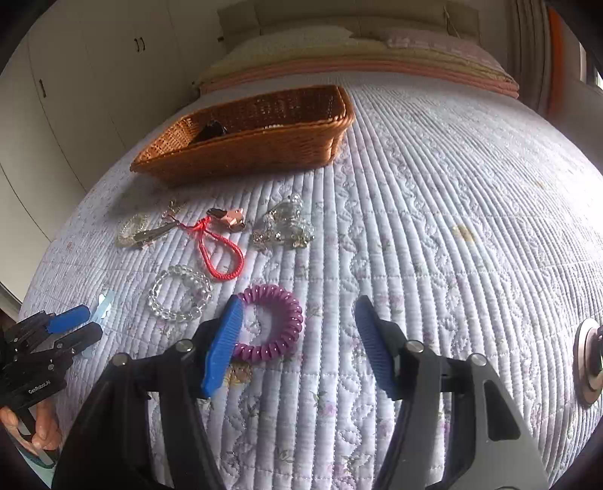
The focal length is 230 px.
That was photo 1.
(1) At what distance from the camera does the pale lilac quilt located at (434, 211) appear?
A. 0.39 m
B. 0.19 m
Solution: B
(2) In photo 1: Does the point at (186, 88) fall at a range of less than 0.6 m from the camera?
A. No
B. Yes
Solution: A
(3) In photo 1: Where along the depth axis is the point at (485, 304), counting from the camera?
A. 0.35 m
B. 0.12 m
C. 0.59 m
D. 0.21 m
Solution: B
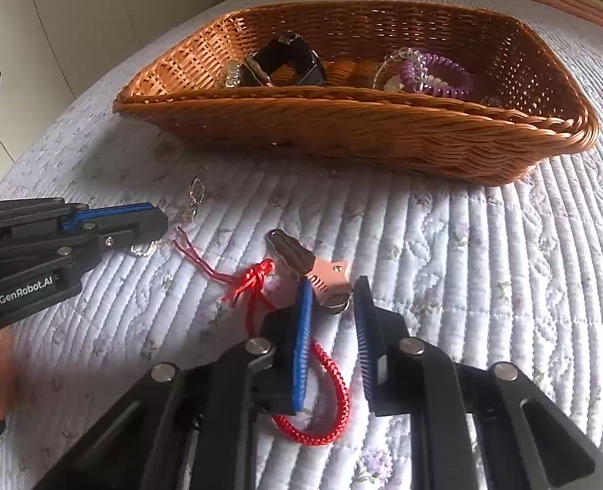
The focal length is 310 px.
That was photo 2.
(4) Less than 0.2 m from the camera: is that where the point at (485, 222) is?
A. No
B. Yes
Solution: B
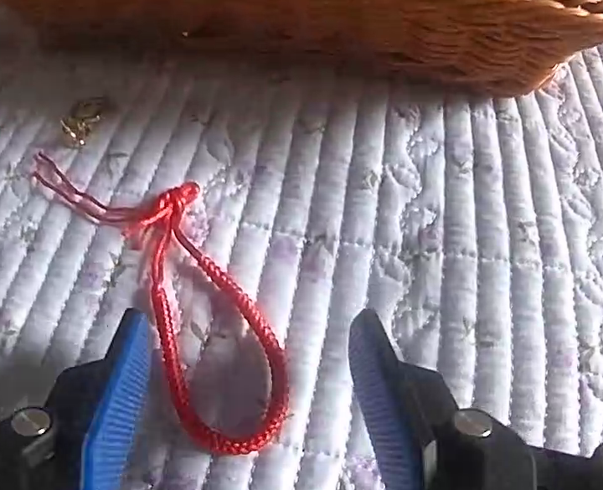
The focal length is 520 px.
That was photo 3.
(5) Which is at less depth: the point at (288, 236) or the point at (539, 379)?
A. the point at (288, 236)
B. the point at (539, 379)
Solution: B
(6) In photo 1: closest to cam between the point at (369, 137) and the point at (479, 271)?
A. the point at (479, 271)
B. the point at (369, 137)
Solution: A
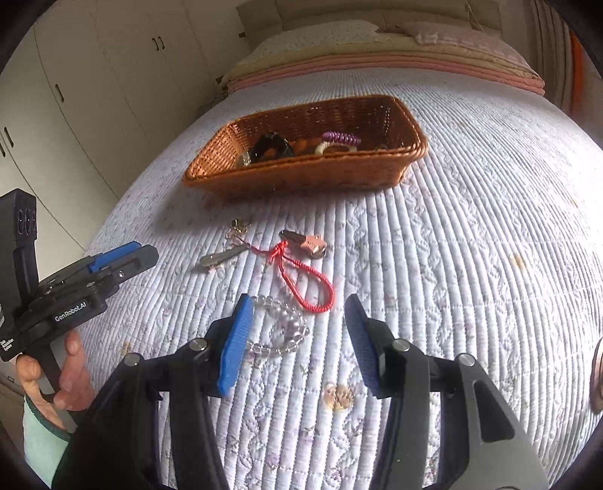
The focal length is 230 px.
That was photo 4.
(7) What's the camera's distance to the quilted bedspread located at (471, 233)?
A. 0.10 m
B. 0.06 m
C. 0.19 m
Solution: C
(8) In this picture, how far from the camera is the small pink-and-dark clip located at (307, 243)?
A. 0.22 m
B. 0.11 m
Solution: A
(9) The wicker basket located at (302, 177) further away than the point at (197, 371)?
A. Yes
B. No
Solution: A
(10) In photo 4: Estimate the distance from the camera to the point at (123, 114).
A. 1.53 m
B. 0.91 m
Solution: B
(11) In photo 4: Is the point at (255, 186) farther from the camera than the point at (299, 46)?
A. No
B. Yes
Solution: A
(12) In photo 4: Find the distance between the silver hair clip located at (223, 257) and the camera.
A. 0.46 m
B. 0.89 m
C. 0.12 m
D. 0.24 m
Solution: D
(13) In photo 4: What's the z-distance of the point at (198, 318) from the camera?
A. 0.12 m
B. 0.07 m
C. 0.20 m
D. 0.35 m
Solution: C
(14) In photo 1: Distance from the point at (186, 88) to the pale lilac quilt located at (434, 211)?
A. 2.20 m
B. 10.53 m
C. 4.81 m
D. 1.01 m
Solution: A
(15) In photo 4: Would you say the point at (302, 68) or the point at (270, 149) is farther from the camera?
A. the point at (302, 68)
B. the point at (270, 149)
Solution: A
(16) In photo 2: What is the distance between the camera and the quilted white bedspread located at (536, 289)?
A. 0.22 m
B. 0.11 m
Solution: B
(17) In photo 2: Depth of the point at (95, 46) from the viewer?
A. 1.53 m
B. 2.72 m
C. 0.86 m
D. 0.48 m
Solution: C
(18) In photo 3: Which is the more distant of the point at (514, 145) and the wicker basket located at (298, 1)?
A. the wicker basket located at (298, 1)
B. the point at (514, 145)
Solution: B
